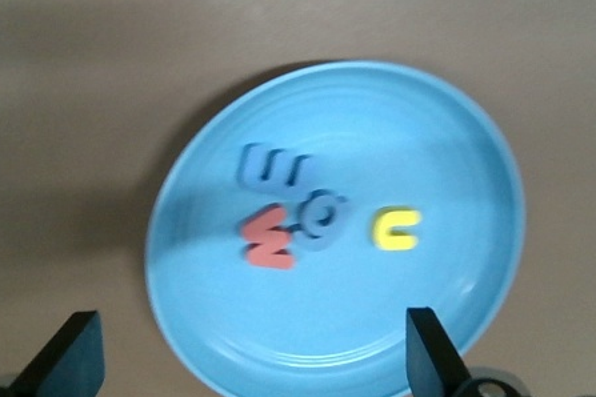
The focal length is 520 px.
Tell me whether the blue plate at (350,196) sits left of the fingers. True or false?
False.
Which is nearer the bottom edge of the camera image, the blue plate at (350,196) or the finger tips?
The finger tips.
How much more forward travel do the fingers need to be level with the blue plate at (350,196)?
About 11.5 centimeters.
